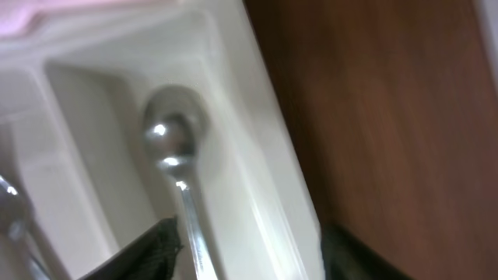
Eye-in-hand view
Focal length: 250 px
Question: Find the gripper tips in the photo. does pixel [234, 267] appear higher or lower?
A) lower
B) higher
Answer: A) lower

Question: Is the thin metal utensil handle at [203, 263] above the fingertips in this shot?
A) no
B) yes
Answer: A) no

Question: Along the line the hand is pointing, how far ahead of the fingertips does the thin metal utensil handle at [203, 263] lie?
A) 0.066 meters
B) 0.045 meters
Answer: A) 0.066 meters

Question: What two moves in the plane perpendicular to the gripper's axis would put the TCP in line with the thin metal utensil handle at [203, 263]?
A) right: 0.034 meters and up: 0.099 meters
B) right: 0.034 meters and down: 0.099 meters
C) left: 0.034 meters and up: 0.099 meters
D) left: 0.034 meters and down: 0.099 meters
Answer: D) left: 0.034 meters and down: 0.099 meters

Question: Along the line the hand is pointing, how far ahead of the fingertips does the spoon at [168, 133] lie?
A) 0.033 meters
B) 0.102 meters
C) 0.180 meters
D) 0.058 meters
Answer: B) 0.102 meters

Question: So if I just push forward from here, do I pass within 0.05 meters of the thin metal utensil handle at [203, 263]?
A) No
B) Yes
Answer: A) No

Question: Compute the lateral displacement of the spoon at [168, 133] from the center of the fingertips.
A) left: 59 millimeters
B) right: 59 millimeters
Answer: A) left: 59 millimeters

